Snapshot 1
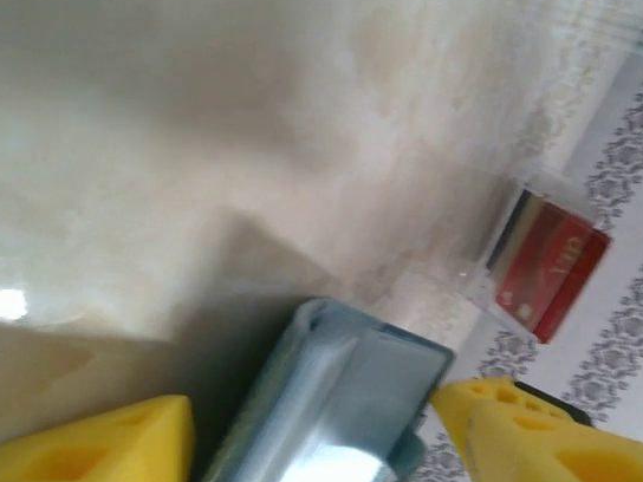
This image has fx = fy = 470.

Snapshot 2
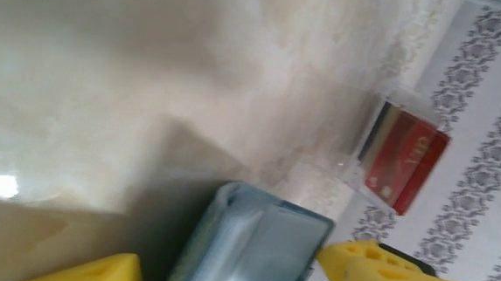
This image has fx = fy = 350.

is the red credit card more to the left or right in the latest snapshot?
right

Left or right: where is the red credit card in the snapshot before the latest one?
right

